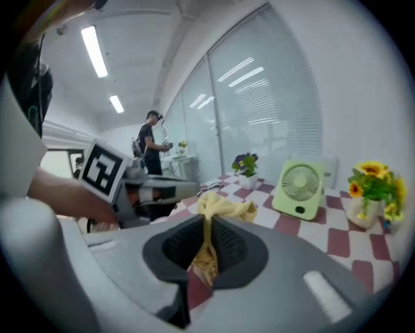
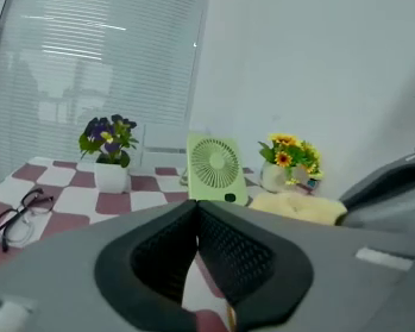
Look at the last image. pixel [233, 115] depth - 95 cm
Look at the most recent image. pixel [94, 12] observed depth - 52 cm
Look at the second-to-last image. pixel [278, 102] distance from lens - 58 cm
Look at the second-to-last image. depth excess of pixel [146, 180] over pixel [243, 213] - 3 cm
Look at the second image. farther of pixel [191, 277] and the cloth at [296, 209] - Pixel [191, 277]
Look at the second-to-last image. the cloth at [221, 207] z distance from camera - 10 cm
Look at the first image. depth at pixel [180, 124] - 221 cm
